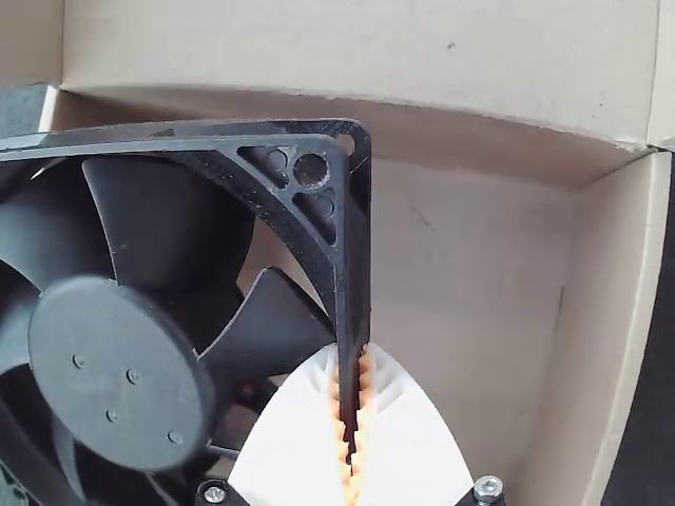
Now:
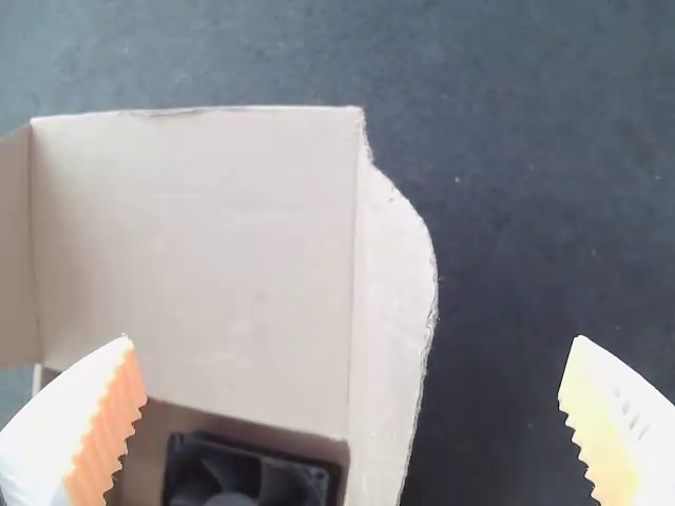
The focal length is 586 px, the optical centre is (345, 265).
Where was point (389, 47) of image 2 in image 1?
out of view
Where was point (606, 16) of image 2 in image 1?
out of view
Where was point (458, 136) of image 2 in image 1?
out of view
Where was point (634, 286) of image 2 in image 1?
out of view
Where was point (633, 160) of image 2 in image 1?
out of view
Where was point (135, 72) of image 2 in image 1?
out of view
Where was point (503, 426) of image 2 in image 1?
out of view
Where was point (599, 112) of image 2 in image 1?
out of view
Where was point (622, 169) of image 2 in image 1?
out of view
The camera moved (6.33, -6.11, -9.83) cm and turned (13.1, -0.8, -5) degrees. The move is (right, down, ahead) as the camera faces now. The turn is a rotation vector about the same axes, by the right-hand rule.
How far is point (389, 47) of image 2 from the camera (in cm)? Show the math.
Same point in image 1: out of view, so can't triangulate
Depth ≈ 35.9 cm
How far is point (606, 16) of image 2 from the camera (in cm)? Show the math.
Same point in image 1: out of view, so can't triangulate
Depth ≈ 33.5 cm
